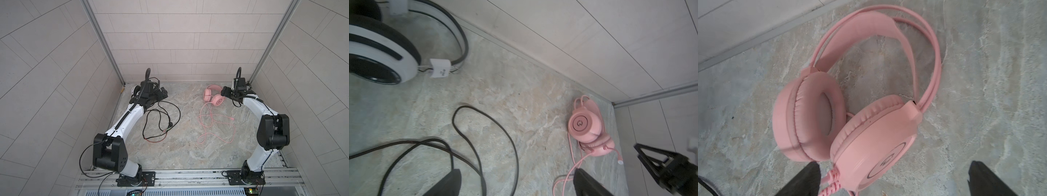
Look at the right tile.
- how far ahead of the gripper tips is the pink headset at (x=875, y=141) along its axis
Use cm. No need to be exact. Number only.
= 5
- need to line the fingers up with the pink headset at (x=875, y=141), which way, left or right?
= left
